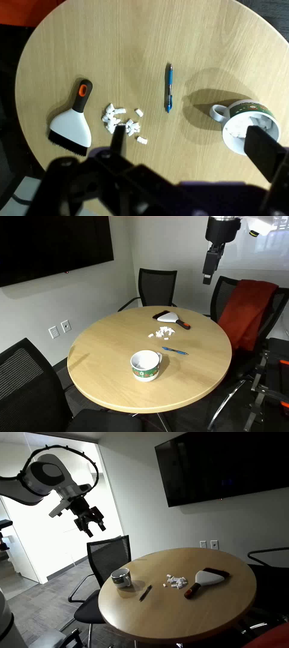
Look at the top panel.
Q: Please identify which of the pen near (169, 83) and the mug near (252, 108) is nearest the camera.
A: the mug
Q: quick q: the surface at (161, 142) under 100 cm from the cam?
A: yes
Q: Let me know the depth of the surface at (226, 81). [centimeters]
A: 54.5 cm
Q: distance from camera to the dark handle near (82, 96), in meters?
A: 0.621 m
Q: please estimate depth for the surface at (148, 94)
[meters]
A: 0.605 m
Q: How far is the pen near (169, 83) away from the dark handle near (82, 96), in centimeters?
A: 24.7 cm
